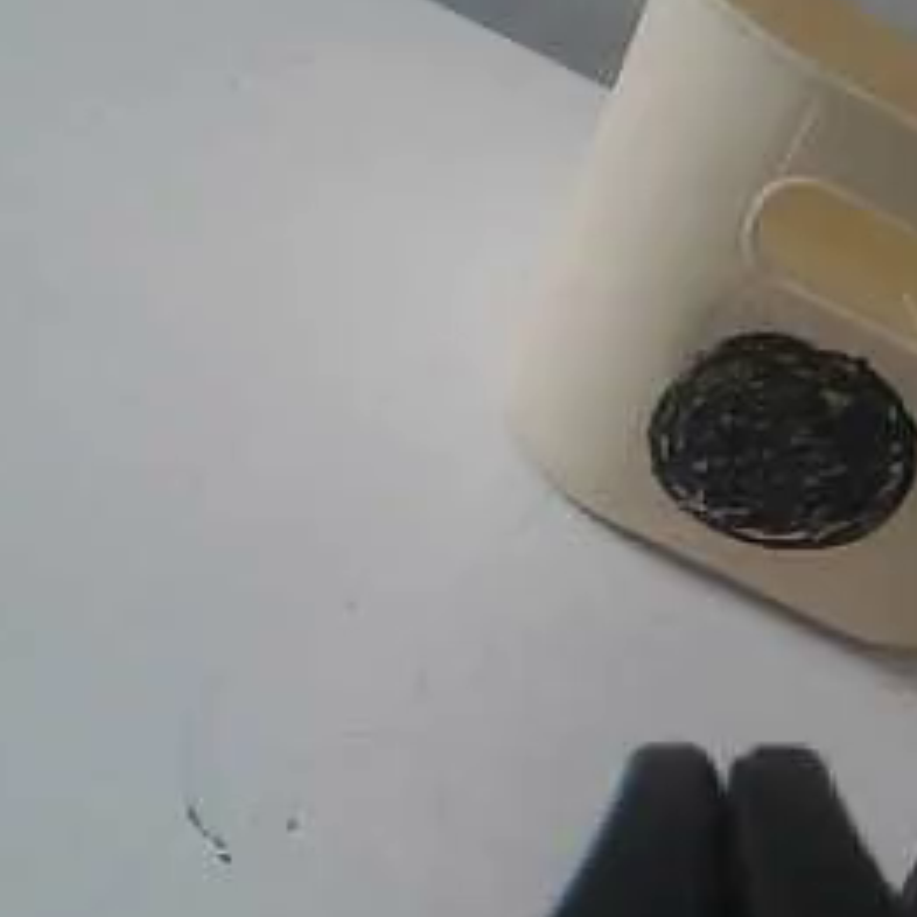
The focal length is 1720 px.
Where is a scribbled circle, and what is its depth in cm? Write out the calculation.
Pixel: (782, 439)
Endpoints: (659, 404), (912, 485)
Apparent size = √((912 − 659)² + (485 − 404)²) = 266 px
Real size ≈ 6.8 cm
Depth = focal length × real size ÷ apparent size = 1720 × 6.8 ÷ 266 = 44.0 cm
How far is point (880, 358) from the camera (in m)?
0.420
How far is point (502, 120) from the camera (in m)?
0.654
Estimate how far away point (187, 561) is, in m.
0.384
